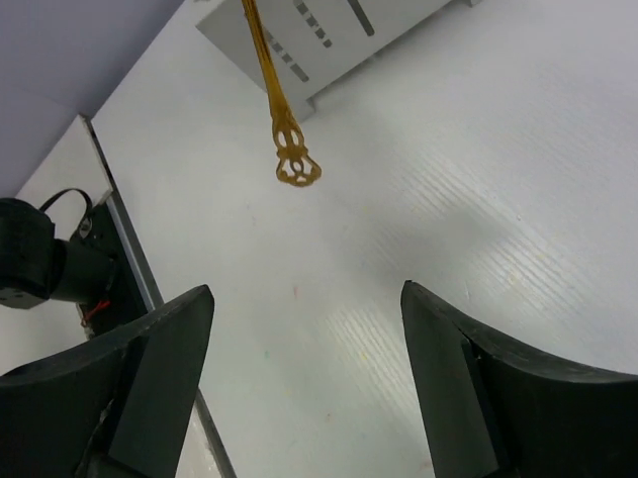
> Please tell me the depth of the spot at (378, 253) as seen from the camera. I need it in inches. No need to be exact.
11 inches
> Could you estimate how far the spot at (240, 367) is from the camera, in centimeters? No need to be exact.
33 centimeters
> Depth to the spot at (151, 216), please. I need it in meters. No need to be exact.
0.44 meters
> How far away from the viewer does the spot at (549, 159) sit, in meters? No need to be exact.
0.25 meters
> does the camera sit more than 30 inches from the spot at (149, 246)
no
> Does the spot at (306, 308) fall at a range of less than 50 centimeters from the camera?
yes
